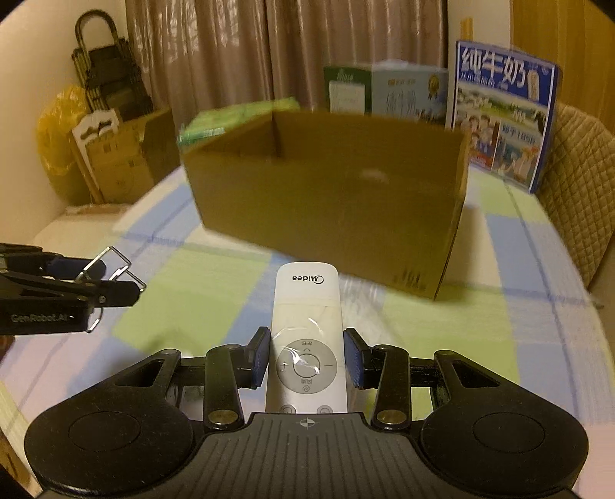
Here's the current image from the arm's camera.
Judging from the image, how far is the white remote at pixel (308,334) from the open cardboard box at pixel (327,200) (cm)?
Approx. 16.0 cm

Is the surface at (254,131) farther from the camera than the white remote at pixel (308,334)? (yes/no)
Yes

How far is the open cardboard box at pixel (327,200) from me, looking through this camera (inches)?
Approx. 10.5 in

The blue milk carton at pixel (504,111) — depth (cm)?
Approx. 40.5 cm

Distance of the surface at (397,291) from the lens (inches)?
Approx. 11.9 in

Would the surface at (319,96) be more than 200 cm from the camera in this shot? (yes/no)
No

